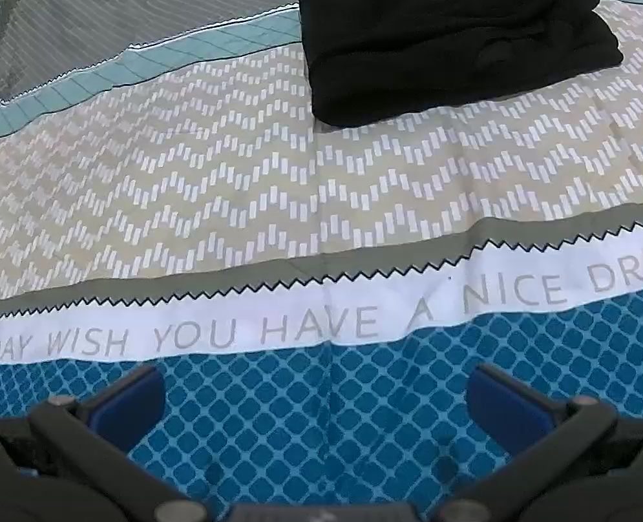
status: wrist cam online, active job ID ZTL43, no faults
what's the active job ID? ZTL43
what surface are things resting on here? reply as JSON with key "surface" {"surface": "patterned fabric, like a bedspread"}
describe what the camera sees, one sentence An open gripper with blue pads is over a patterned fabric with teal, white and beige bands and printed lettering, and a black folded cloth lies near the top.
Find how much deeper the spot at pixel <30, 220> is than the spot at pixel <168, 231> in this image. 5.1 centimeters
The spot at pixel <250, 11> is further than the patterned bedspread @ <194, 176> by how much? 16.6 centimeters
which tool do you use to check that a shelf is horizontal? A spirit level
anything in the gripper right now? No, nothing between the jaws
